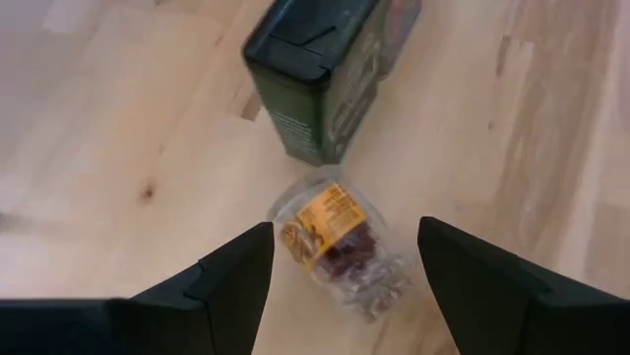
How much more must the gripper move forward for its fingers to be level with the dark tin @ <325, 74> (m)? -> 0.006m.
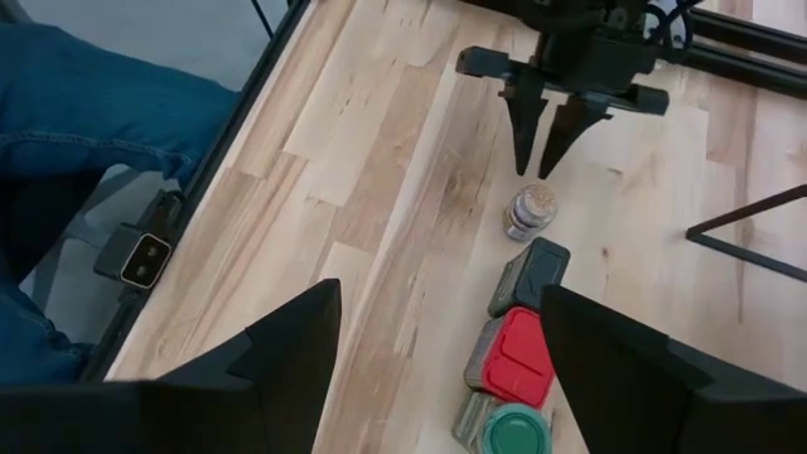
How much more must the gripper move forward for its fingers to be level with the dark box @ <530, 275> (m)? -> 0.186m.
